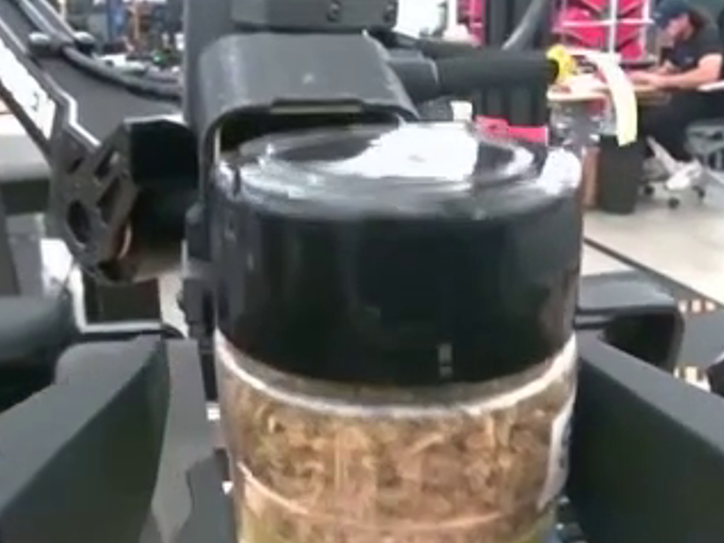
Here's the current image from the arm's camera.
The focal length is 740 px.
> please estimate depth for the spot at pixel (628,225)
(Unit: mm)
about 4399 millimetres
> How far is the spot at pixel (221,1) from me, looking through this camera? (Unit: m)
about 0.21 metres
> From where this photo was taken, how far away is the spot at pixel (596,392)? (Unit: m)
about 0.09 metres
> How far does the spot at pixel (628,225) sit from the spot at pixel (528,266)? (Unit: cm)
about 459 centimetres
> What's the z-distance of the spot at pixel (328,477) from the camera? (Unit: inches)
about 3 inches
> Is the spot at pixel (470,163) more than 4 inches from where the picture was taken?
nope
